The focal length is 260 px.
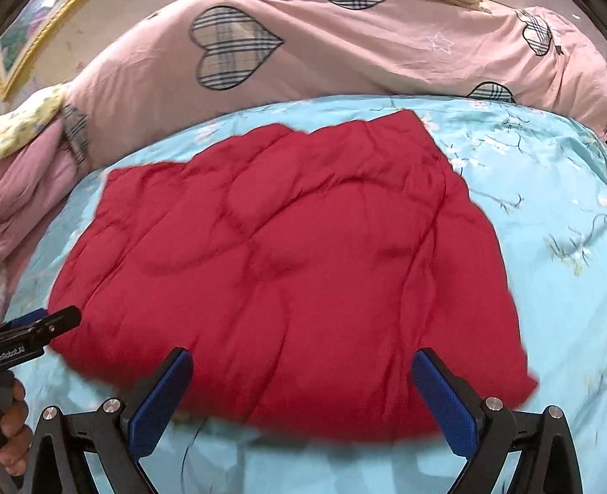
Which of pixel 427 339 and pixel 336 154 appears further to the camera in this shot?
pixel 336 154

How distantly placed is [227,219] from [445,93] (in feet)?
1.766

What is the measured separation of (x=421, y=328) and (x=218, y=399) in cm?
12.1

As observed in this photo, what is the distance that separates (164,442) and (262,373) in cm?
16.2

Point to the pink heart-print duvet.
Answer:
[381, 51]

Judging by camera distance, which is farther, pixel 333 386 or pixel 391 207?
pixel 391 207

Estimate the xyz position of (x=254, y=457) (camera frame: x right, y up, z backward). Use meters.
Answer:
(-0.039, -0.165, -0.155)

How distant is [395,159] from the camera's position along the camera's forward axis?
0.203 meters

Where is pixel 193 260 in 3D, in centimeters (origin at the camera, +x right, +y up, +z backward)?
(-7.8, -0.8, -17.6)

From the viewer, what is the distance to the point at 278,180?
206mm

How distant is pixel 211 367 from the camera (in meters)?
0.129

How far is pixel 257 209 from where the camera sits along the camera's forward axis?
0.641 feet

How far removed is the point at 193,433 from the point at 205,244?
6.56 inches

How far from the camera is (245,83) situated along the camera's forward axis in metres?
0.480

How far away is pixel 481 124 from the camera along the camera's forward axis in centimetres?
38.9

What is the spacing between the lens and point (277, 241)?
0.173 meters

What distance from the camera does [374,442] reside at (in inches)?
4.09

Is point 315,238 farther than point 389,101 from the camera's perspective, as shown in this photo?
No
